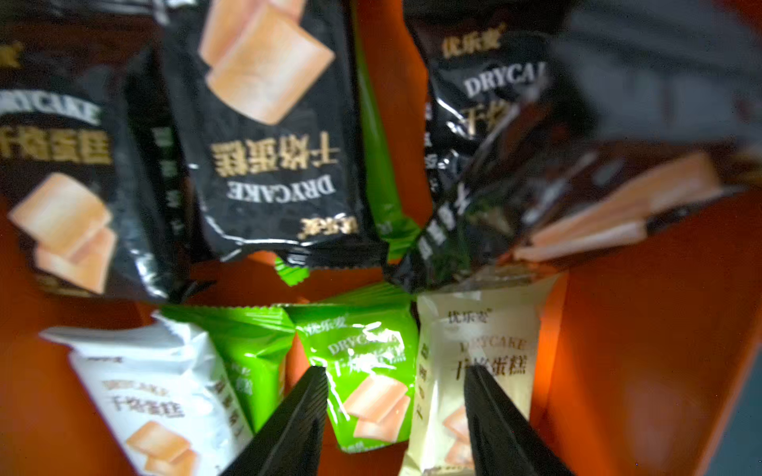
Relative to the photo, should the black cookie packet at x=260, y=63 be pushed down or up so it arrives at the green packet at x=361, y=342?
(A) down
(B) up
(A)
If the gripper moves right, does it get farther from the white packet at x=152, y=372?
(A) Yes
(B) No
(A)
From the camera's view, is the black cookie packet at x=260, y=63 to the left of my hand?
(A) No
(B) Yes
(B)
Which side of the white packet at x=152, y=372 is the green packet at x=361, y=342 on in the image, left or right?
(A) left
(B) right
(B)
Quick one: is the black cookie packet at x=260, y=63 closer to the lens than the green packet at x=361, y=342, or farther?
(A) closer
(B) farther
(A)
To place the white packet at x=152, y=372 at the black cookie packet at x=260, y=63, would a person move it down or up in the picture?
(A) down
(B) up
(B)
